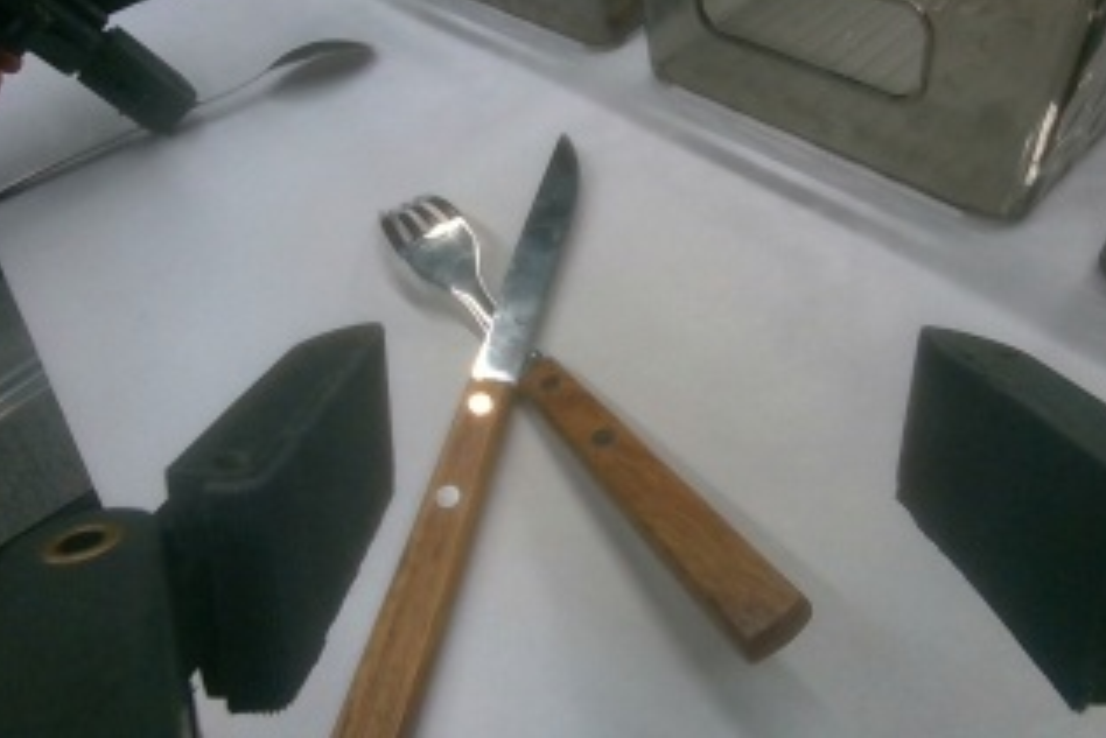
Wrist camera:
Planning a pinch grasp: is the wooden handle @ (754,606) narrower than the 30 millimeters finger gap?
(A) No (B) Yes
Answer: B
